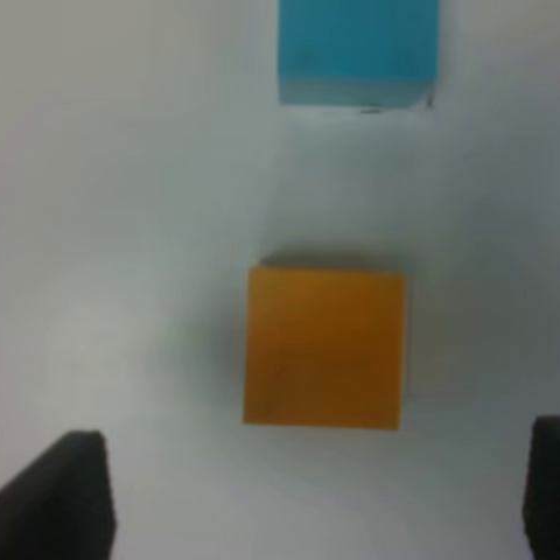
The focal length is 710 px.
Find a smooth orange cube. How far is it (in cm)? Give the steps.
Position in the image: (326, 329)
Opposite edges: (321, 426), (328, 271)
Size in the image = sqrt((328 - 321)^2 + (426 - 271)^2) = 155 px
Actual size ≈ 4.0 cm
Depth = focal length * actual size / size in the image = 710 * 4.0 / 155 = 18.3 cm
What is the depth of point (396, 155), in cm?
22.1
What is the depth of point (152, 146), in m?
0.220
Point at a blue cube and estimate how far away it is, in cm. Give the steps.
Position in the image: (364, 53)
Opposite edges: (279, 54), (436, 54)
Size in the image = 436 - 279 = 157 px
Actual size ≈ 4.0 cm
Depth = focal length * actual size / size in the image = 710 * 4.0 / 157 = 18.1 cm
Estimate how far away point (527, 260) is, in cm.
22.2
